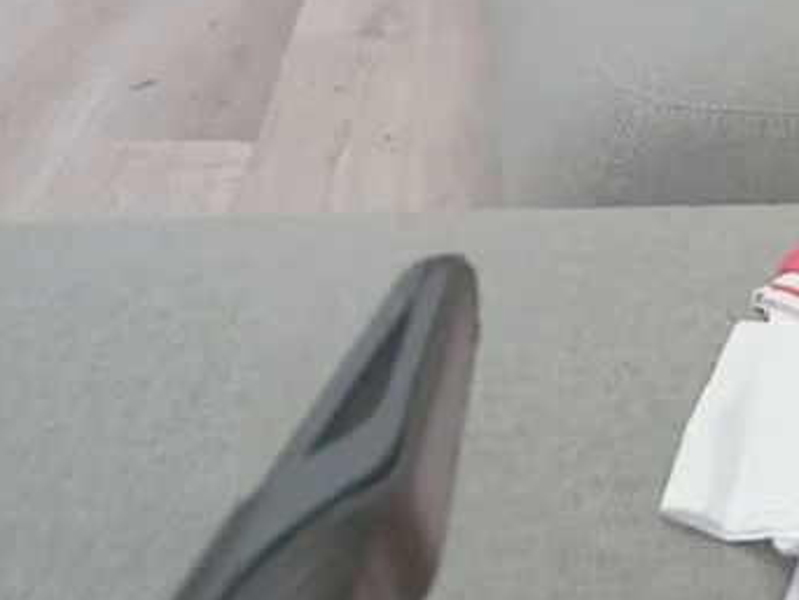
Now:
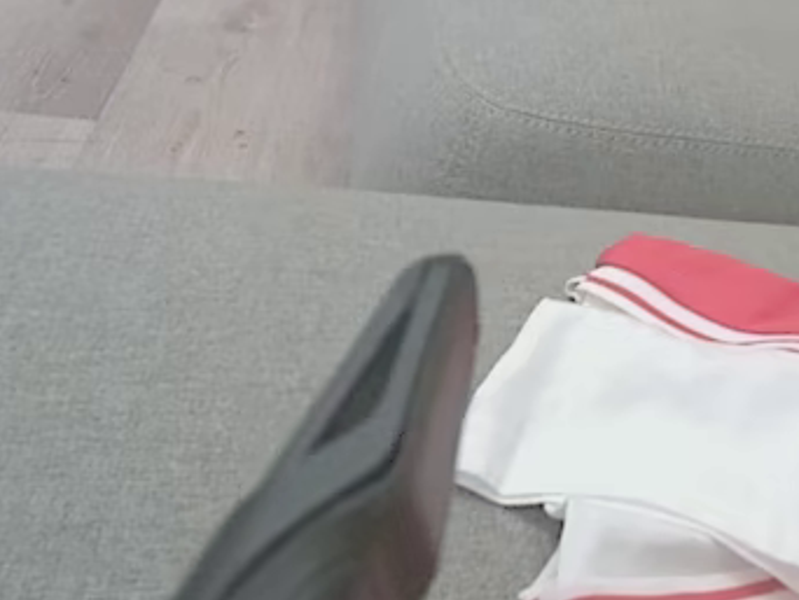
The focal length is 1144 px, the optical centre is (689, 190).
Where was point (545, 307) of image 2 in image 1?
[741, 327]
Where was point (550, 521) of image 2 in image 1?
[781, 557]
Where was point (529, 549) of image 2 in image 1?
[762, 587]
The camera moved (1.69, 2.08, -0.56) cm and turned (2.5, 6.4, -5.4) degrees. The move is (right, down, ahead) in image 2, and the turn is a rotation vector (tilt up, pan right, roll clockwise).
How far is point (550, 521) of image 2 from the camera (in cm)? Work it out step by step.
Same point in image 1: (781, 557)
Lens distortion: small
With the camera's turn undone = (781, 557) rotated by (-2.5, -6.4, 5.4) degrees = (616, 614)
Disparity in y = 614 - 521 = 93 px
Pixels from centre = 614 - 190 = 424 px
Depth = (focal length * move down - pixels from centre * move ahead) / disparity = (1144 * 2.08 - 424 * (-0.56)) / 93 = (2379.52 - (-237.44)) / 93 = 2616.96 / 93 = 28.1 cm
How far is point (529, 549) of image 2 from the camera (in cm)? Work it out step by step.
Same point in image 1: (762, 587)
Lens distortion: small
With the camera's turn undone = (762, 587) rotated by (-2.5, -6.4, 5.4) degrees = (594, 643)
Disparity in y = 643 - 549 = 94 px
Pixels from centre = 643 - 190 = 453 px
Depth = (focal length * move down - pixels from centre * move ahead) / disparity = (1144 * 2.08 - 453 * (-0.56)) / 94 = (2379.52 - (-253.68)) / 94 = 2633.2 / 94 = 28.0 cm
